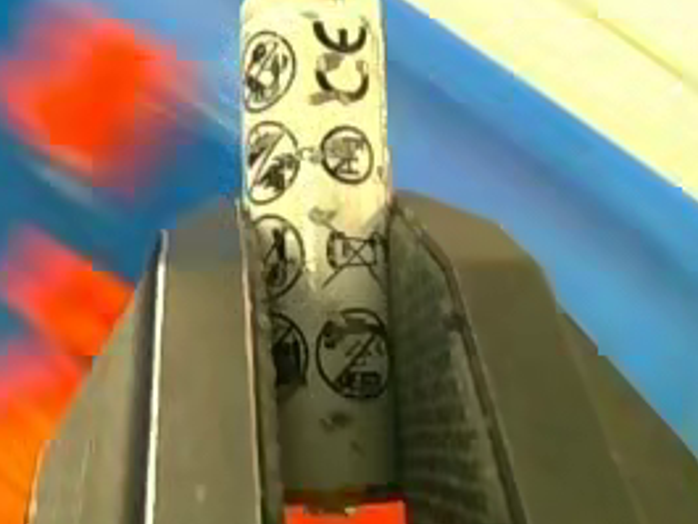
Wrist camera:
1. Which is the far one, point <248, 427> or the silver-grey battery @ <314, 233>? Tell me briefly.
the silver-grey battery @ <314, 233>
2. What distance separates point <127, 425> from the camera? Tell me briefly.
Somewhere near 0.066 metres.
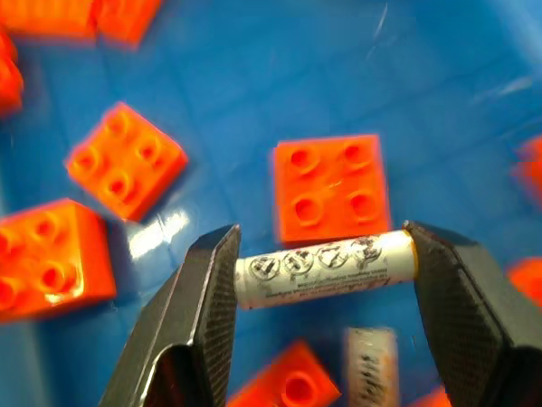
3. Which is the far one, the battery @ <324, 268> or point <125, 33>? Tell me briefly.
point <125, 33>
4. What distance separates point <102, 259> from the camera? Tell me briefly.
Somewhere near 0.122 metres.
